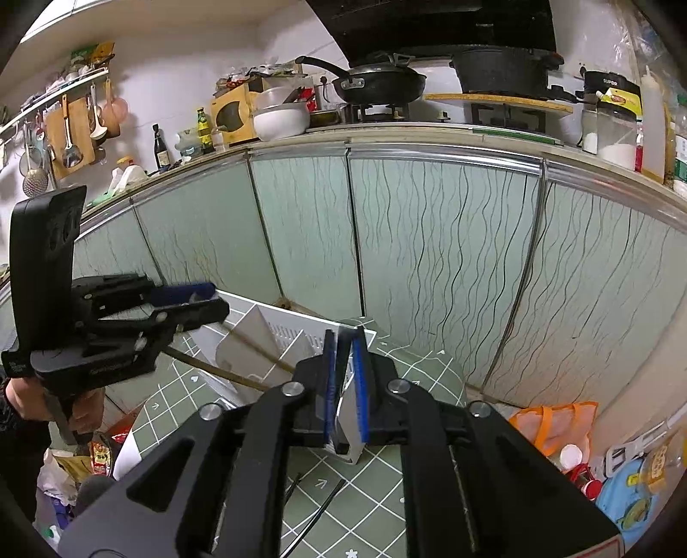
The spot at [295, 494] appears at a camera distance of 23.8 centimeters.
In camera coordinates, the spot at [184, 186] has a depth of 70.1 centimeters.
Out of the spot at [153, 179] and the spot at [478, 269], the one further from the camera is the spot at [153, 179].
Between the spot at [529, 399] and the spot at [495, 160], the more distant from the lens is the spot at [529, 399].
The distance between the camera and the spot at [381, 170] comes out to 56.0 centimeters.
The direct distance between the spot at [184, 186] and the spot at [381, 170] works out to 60.5 centimeters.
